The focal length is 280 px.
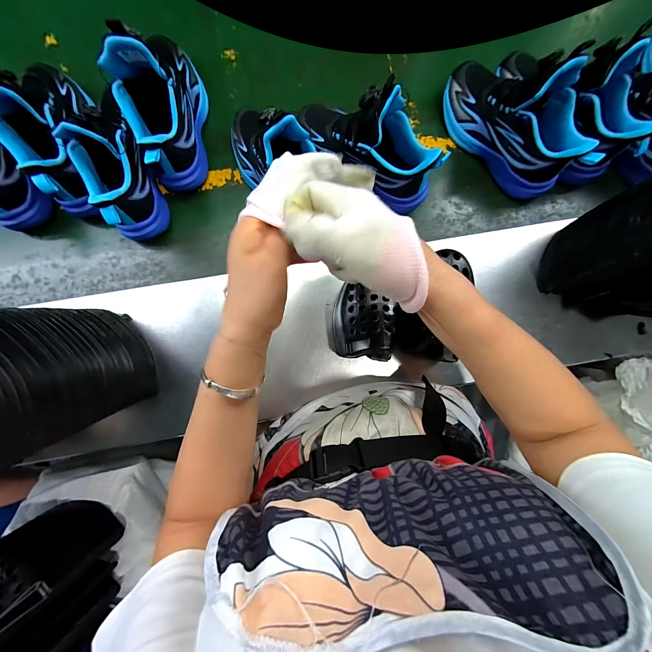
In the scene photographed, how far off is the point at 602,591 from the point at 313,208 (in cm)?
27.3

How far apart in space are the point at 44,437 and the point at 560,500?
0.424 metres

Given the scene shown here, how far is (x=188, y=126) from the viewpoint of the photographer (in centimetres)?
42.2

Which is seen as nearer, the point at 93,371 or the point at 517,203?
the point at 93,371

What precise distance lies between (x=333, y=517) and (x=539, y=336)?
449 millimetres

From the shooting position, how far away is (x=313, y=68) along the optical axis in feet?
1.700

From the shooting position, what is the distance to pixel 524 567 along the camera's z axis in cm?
14.1

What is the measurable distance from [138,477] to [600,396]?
2.588 ft

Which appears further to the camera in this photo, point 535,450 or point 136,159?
point 136,159

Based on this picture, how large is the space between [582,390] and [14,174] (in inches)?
29.19

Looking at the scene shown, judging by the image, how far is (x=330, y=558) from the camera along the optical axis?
161 mm

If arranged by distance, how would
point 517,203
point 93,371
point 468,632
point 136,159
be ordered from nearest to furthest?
point 468,632 → point 93,371 → point 136,159 → point 517,203

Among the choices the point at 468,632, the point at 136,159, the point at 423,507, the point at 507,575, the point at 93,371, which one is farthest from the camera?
the point at 136,159

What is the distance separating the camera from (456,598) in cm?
13.0

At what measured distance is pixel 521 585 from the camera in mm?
138

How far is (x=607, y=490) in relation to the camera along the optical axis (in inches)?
7.17

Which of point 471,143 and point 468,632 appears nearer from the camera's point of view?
point 468,632

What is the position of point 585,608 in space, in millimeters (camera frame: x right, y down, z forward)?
(118, 129, 126)

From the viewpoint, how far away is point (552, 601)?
0.426ft

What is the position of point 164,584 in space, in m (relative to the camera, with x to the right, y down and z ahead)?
(-0.117, 0.187, 0.200)

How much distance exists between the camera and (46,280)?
0.455m

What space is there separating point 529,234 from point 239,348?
2.083 ft

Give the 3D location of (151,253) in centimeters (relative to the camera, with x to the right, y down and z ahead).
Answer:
(-29.2, -12.2, 46.4)
